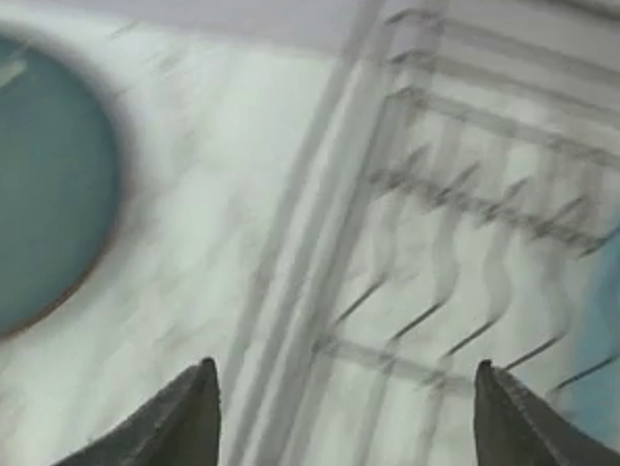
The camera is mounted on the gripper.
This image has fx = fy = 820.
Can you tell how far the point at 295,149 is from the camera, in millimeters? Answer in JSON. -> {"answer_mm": 511}
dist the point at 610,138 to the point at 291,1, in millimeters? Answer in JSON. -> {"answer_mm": 224}
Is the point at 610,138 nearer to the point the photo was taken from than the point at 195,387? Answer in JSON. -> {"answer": false}
